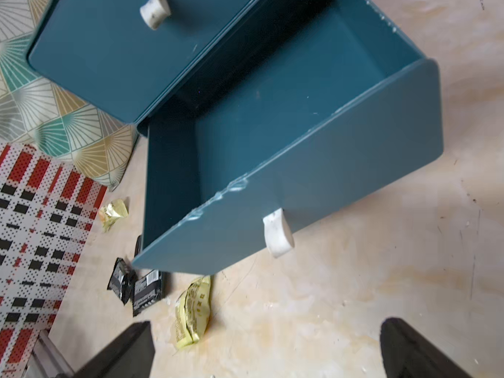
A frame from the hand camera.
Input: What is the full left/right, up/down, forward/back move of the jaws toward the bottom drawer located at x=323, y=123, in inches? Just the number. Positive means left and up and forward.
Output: (-0.9, 2.7, 1.5)
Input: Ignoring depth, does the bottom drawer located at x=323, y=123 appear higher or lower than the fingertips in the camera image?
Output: higher
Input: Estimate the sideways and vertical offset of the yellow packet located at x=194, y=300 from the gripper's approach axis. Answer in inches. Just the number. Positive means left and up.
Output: (3.2, -5.3)
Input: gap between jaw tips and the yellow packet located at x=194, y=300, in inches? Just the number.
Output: 8.4
